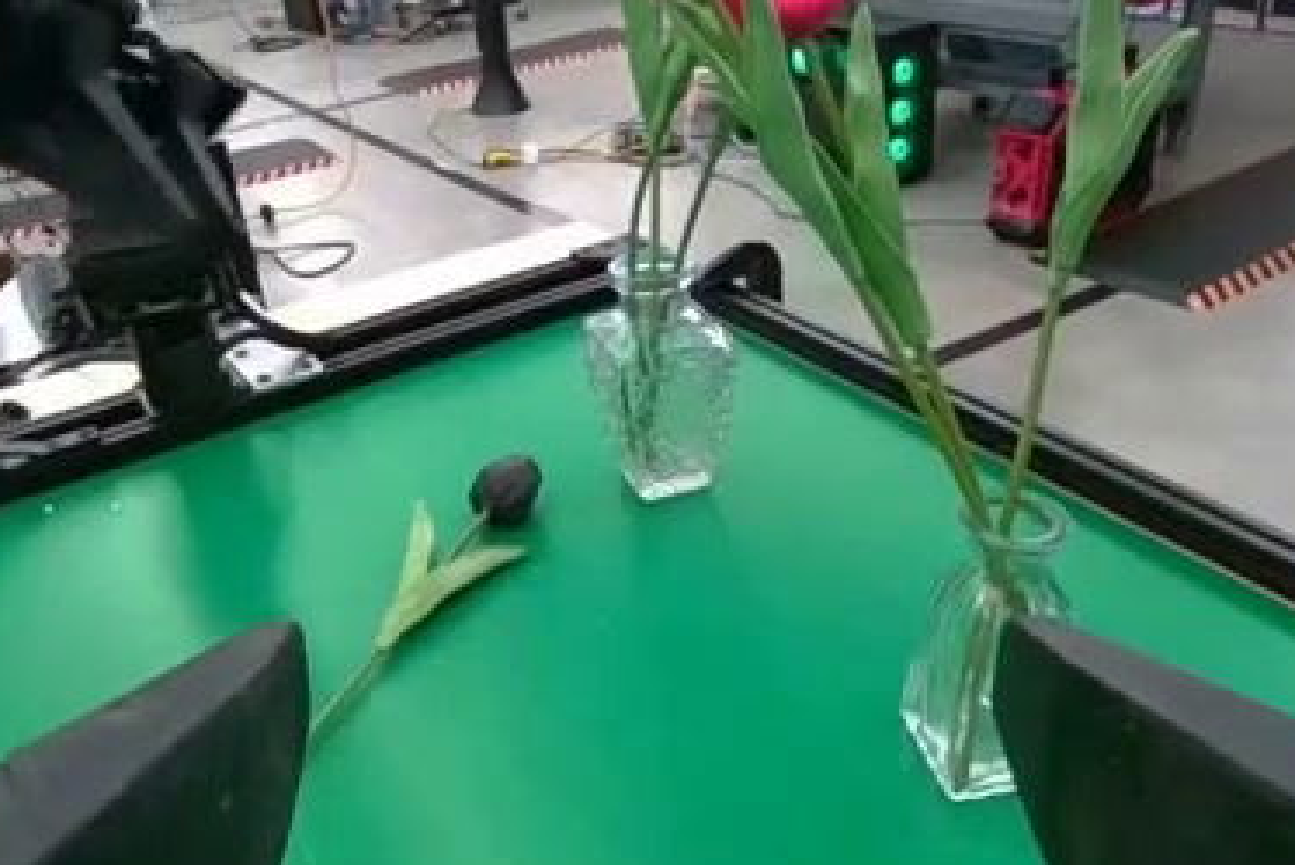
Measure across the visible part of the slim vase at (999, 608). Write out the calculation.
Physical size ≈ 11.9 cm
Edge pixels: (943, 785), (1035, 497)
Apparent size = √((1035 − 943)² + (785 − 497)²) = 302 px
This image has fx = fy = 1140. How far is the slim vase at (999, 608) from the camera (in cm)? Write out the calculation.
Depth = focal length × physical size ÷ apparent size = 1140 × 11.9 ÷ 302 = 44.9 cm
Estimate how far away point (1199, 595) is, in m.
0.528
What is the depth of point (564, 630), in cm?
56.2
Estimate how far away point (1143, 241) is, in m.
3.139
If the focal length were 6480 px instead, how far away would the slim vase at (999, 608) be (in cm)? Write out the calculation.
Depth = focal length × physical size ÷ apparent size = 6480 × 11.9 ÷ 302 = 255.3 cm
